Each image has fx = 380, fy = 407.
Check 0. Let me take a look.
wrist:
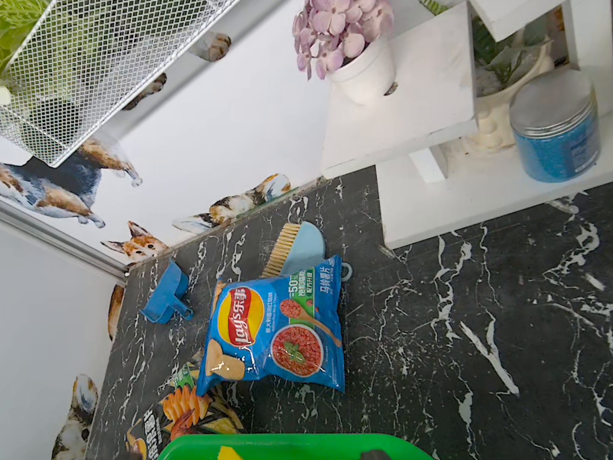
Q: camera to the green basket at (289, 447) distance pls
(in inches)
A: 15.0 inches
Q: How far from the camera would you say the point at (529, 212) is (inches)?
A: 18.1 inches
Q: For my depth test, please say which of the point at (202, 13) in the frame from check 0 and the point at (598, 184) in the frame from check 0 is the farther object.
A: the point at (598, 184) in the frame from check 0
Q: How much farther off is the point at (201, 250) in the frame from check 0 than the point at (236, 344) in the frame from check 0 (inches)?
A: 11.0 inches
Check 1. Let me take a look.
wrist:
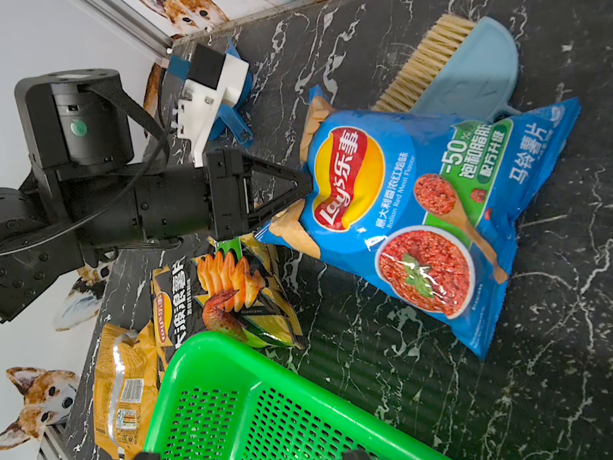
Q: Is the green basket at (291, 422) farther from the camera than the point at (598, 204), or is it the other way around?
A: the green basket at (291, 422)
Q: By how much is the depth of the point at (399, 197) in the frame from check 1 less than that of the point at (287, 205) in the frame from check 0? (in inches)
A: 15.8 inches
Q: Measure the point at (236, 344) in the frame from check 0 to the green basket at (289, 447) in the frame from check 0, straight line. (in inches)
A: 6.4 inches
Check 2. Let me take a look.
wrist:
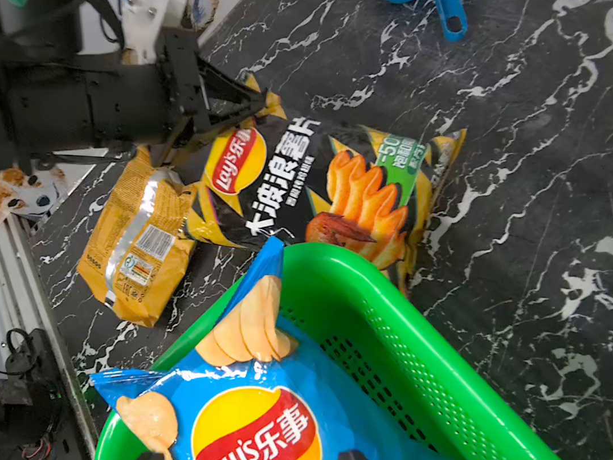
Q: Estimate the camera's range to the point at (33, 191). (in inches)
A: 22.2 inches
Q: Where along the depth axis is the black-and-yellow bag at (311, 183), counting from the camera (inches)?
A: 13.0 inches
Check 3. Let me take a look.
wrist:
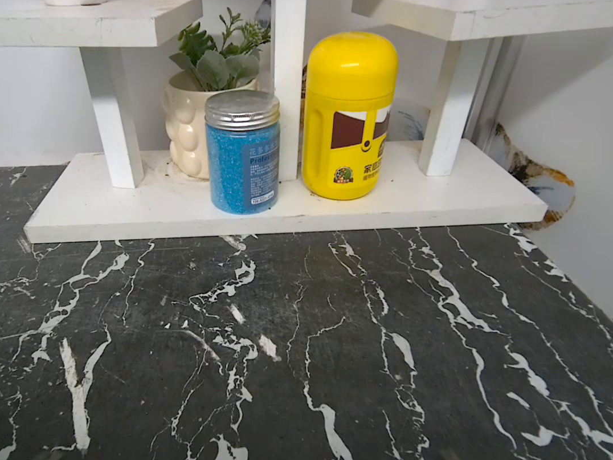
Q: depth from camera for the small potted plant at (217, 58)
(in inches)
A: 13.5 inches
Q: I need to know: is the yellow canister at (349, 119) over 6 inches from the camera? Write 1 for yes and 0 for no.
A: 1
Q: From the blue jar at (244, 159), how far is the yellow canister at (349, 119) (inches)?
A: 3.6 inches
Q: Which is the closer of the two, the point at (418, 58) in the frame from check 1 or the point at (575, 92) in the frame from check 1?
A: the point at (575, 92) in the frame from check 1
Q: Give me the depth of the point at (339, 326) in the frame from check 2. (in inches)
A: 13.3 inches
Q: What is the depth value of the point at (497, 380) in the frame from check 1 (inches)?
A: 11.8 inches
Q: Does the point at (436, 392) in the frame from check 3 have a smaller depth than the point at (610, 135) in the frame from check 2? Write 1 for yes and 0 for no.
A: 1
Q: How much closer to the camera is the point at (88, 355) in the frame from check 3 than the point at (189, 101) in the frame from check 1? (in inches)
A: 4.5 inches
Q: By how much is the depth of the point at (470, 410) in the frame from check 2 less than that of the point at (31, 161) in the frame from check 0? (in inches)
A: 17.5 inches
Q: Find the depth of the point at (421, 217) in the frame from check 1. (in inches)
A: 11.5 inches
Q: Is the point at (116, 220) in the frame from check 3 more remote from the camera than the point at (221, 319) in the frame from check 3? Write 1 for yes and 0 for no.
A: 1
